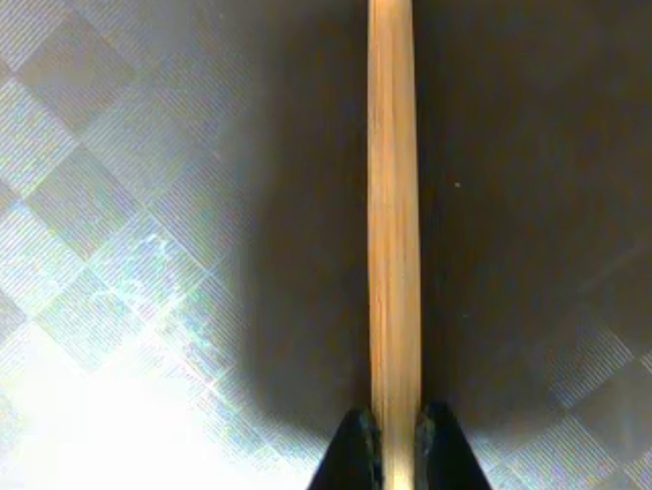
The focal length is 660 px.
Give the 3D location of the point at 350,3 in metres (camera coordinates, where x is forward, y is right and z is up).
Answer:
(0.087, 0.003, 0.032)

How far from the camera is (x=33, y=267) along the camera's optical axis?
101 mm

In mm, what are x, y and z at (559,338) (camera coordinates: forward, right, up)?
(95, 34, -14)

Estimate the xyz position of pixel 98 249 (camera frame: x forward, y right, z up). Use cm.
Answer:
(9.9, -3.3, 0.0)

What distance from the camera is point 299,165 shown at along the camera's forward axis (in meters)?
0.093

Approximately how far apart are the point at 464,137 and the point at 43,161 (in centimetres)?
6.0

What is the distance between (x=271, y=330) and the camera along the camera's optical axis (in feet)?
0.325

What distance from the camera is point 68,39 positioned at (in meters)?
0.092

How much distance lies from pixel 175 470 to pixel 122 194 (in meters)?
0.044

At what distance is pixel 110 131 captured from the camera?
9.4cm

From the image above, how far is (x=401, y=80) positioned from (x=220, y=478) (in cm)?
6.7

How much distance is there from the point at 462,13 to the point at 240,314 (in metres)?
0.053

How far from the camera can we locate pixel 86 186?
0.097 m

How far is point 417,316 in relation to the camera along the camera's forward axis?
9.5 cm

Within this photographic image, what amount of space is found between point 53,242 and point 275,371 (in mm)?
37

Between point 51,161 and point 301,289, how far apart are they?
0.131ft

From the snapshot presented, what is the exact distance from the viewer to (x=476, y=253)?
9.3 centimetres

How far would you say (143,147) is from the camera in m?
0.095
